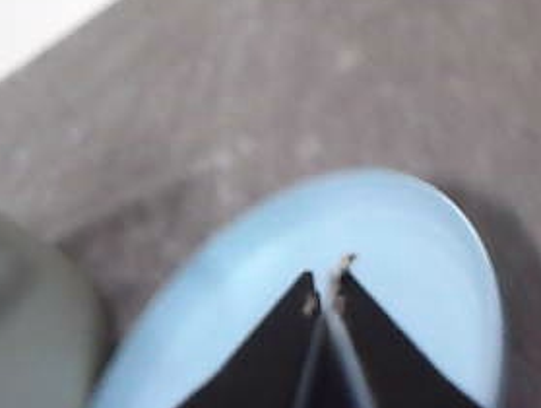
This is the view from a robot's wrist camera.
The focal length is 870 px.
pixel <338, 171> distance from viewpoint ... 42.5 cm
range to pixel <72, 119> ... 71.6 cm
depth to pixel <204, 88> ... 58.8 cm
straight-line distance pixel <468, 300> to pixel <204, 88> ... 32.1 cm
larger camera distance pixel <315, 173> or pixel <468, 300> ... pixel <315, 173>
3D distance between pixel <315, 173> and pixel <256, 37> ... 17.8 cm
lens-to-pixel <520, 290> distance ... 30.6 cm
